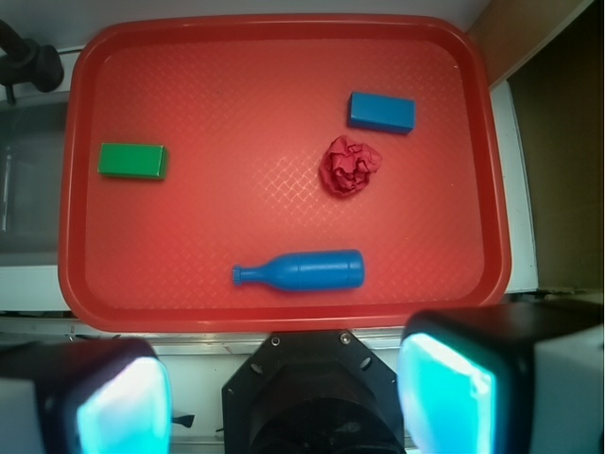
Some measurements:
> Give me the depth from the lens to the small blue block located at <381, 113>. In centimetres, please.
28.7 cm
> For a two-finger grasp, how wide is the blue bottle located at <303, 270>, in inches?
1.3 in
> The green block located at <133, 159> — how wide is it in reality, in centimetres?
3.1 cm
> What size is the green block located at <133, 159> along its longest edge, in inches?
2.5 in
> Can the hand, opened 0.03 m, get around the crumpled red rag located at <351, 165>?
No
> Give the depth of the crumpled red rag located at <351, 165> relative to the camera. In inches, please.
10.3 in
